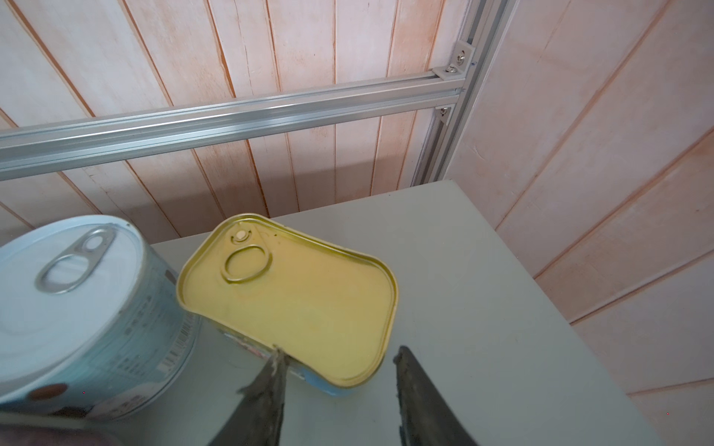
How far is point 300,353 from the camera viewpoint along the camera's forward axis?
0.326 feet

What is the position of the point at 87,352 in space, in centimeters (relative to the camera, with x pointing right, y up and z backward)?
(-9.0, -4.5, -8.9)

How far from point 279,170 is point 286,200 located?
0.196ft

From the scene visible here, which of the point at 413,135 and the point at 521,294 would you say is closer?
the point at 521,294

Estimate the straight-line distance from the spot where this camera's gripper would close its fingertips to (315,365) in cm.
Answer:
0.9

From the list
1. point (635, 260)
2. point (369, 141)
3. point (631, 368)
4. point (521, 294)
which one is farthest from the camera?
point (369, 141)

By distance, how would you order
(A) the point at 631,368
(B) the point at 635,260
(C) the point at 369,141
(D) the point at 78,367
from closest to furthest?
(D) the point at 78,367 < (B) the point at 635,260 < (A) the point at 631,368 < (C) the point at 369,141

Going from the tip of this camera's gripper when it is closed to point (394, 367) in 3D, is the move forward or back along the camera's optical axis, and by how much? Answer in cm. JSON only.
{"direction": "forward", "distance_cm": 4.5}

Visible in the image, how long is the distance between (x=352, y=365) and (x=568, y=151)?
0.967 feet

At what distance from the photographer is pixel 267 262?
4.89 inches

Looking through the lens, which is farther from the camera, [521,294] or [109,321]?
[521,294]

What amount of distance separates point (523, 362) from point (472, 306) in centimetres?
3.6

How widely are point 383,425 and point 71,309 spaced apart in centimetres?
14.5

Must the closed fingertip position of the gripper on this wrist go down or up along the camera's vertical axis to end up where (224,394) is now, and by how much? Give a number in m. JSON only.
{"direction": "down", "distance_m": 0.037}

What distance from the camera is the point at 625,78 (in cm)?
20.1

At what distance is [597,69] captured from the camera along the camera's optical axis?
21.4 cm

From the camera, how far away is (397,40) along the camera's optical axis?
288mm

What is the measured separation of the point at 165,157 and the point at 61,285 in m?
0.241

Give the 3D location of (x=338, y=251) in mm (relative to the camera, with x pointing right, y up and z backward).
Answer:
(-1, -16, -129)

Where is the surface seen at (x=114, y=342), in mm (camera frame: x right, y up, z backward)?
(-88, -45, -97)

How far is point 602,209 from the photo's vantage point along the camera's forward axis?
0.766 ft

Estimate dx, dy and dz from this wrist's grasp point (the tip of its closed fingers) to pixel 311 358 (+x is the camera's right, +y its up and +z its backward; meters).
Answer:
(-0.010, -0.001, -0.004)

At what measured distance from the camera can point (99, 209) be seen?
1.062 feet

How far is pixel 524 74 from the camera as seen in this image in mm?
268

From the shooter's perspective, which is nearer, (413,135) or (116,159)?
(116,159)

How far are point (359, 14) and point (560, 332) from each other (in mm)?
308

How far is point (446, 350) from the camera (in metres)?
0.145
